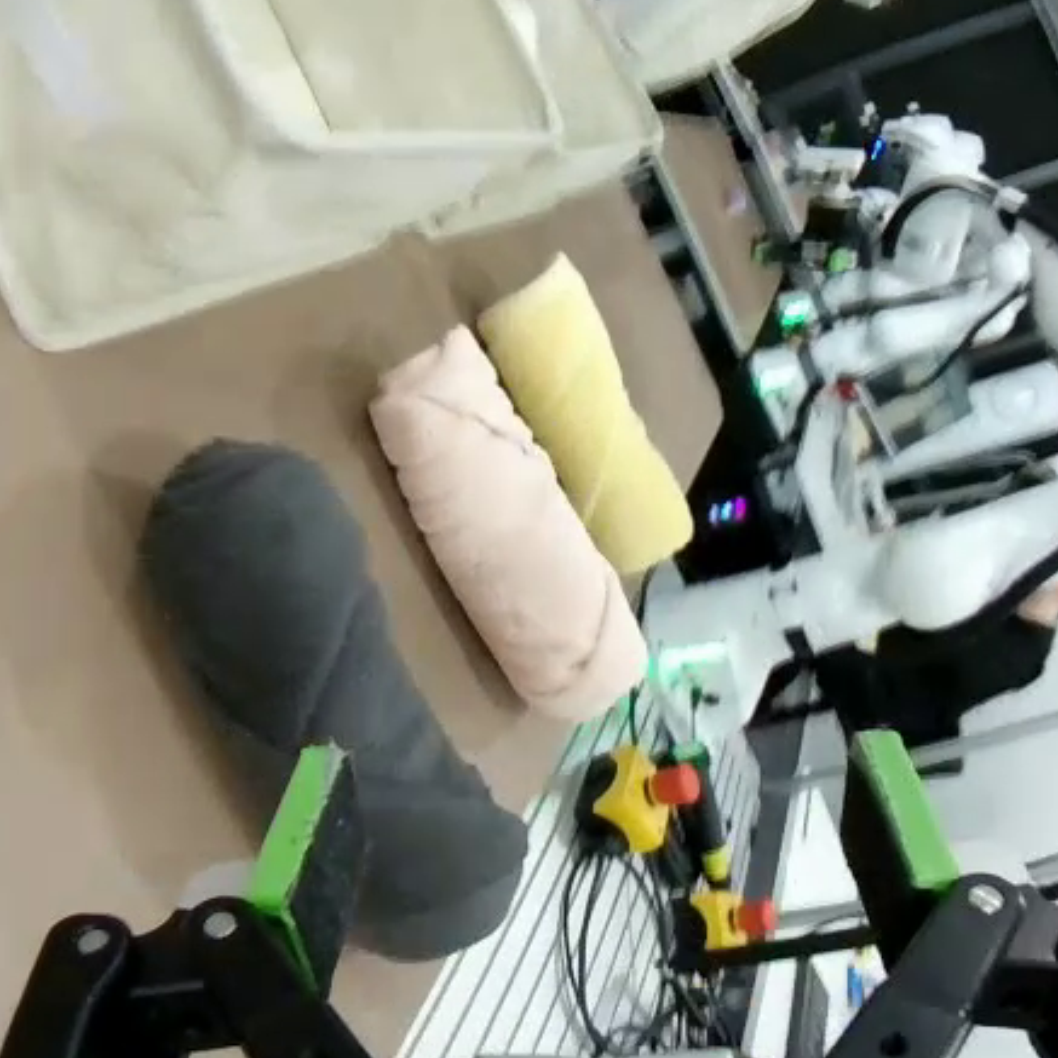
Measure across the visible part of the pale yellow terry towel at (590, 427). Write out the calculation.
Actual size ≈ 20.2 cm
Endpoints: (523, 292), (658, 561)
Size in pixels = √((658 − 523)² + (561 − 292)²) = 301 px
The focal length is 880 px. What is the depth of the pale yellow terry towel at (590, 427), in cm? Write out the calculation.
Depth = focal length × actual size / size in pixels = 880 × 20.2 / 301 = 59.1 cm
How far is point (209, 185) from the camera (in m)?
0.237
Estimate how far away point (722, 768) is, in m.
1.042
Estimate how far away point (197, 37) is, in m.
0.210
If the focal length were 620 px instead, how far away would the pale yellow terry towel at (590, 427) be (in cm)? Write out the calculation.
Depth = focal length × actual size / size in pixels = 620 × 20.2 / 301 = 41.6 cm
